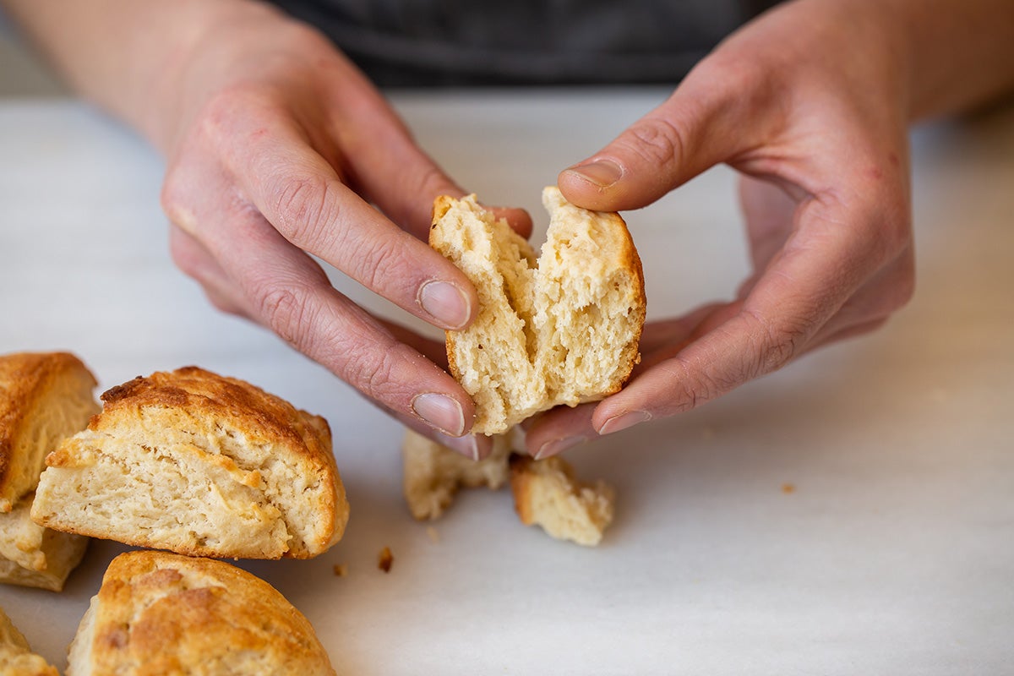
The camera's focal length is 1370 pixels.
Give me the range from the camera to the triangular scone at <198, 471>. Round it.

approx. 36 cm

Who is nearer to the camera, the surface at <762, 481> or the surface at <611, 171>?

the surface at <611, 171>

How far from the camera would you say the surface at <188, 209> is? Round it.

approx. 41 cm

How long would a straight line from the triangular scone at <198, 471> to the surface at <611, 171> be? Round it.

approx. 14 cm

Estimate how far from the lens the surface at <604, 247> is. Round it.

approx. 37 cm

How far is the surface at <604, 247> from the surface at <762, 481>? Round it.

approx. 12 cm

